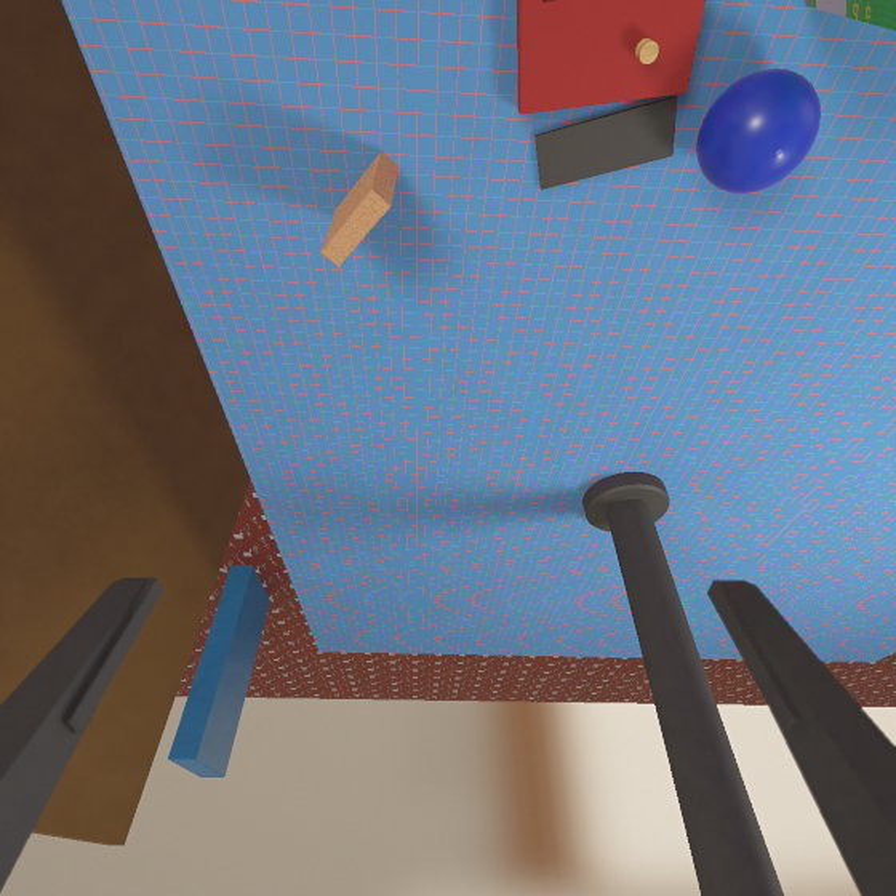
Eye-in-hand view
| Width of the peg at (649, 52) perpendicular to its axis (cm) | 0.9 |
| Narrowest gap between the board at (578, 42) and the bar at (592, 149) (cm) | 0.4 |
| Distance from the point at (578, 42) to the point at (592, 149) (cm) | 5.6 |
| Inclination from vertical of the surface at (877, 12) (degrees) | 0 |
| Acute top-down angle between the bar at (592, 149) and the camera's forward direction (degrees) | 76 |
